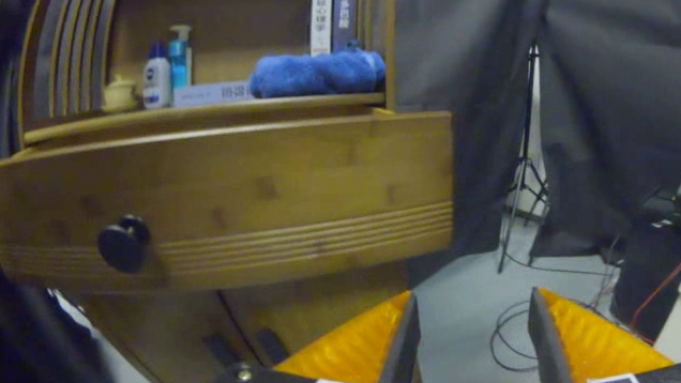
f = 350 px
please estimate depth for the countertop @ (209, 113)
around 398 millimetres
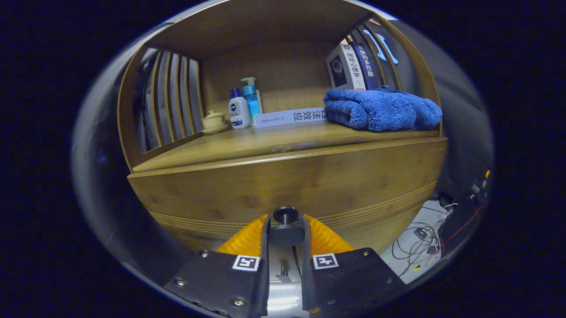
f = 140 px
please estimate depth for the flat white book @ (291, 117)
around 303 millimetres
